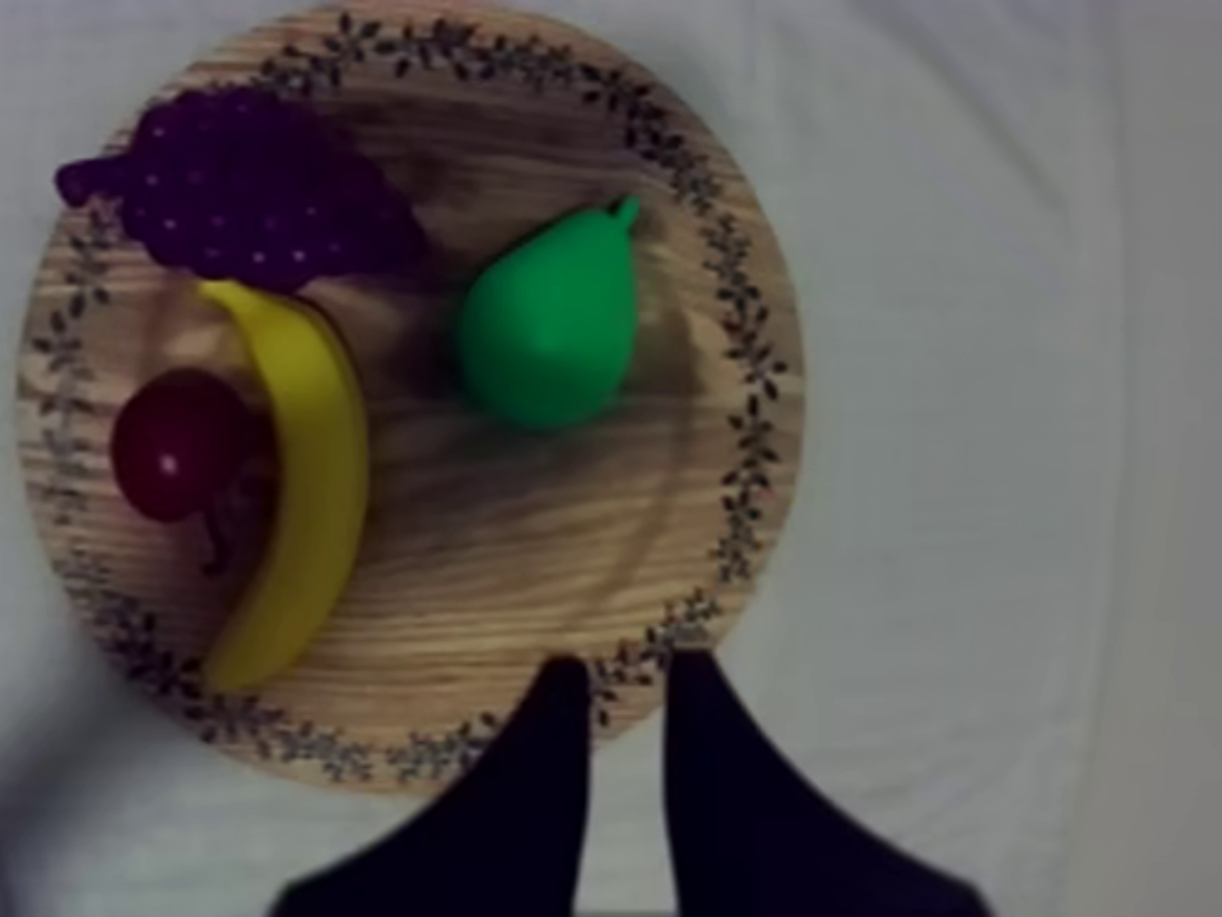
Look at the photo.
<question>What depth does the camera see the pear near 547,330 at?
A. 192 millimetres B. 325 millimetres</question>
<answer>B</answer>
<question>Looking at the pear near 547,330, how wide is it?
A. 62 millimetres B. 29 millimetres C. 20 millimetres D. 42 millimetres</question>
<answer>A</answer>
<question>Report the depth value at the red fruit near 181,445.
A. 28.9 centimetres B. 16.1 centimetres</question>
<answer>A</answer>
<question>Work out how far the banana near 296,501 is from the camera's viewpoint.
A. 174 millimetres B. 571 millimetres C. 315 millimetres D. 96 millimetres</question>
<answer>C</answer>
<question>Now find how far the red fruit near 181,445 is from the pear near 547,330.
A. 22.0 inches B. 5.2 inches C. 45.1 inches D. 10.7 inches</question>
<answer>B</answer>
